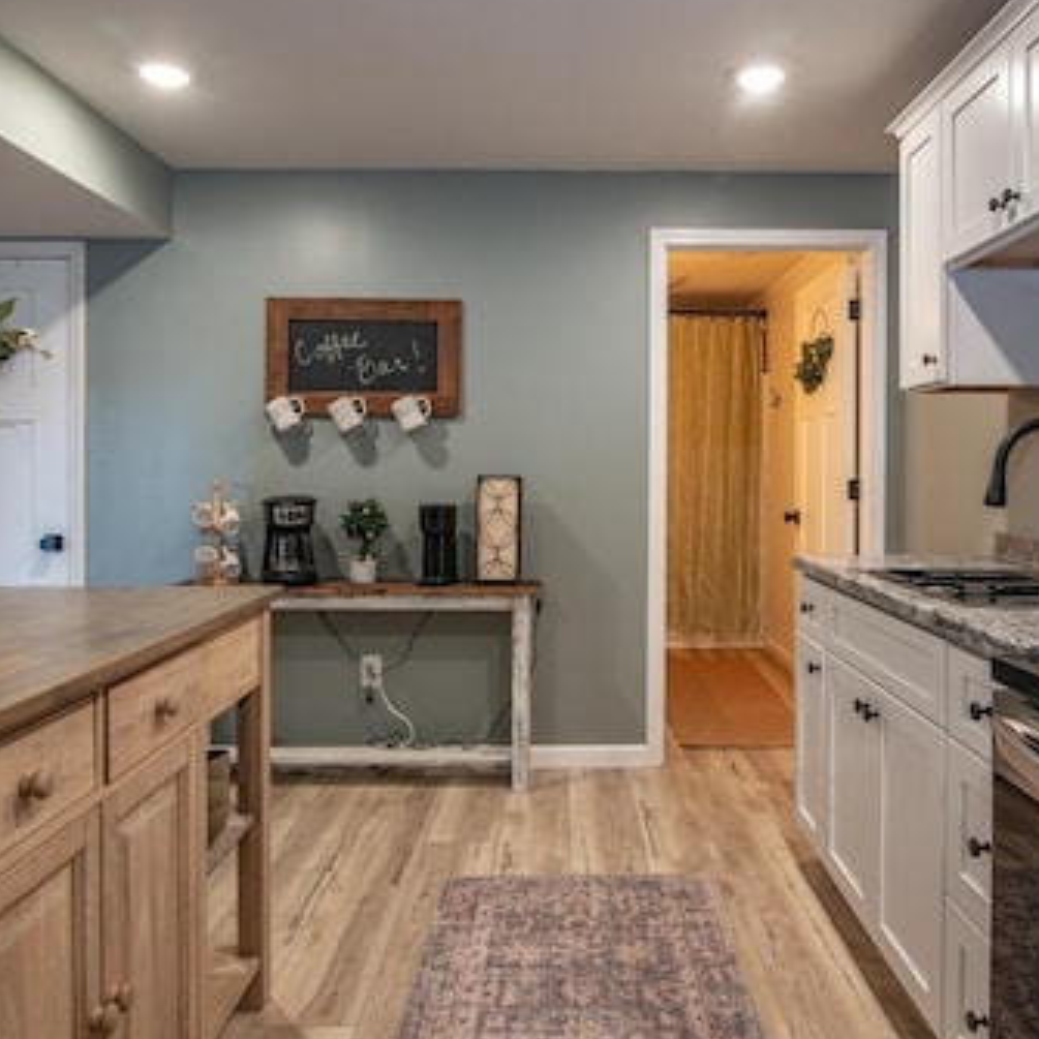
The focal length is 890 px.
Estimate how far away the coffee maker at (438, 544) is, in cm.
336.8
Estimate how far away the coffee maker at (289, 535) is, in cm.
334.0
